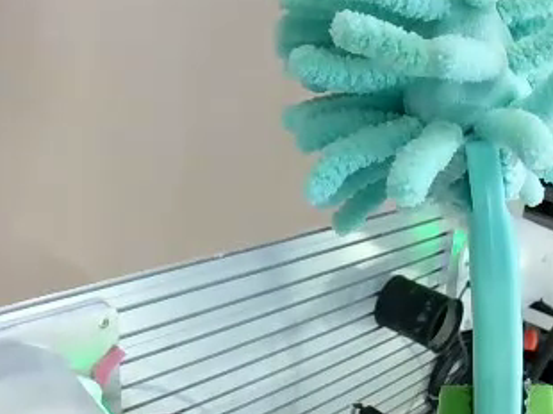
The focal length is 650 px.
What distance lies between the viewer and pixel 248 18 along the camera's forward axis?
55.5 centimetres

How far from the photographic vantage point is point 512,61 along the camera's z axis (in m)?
0.138

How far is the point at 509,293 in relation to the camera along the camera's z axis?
129mm

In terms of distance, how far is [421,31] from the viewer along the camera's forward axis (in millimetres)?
140

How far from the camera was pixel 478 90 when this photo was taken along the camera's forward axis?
5.38 inches

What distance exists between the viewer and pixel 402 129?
144mm

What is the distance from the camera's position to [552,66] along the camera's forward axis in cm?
14.2

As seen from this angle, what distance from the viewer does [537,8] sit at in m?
0.140

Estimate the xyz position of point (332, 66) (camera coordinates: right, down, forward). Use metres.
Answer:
(0.013, -0.031, 0.143)

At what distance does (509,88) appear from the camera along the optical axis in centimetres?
13.7
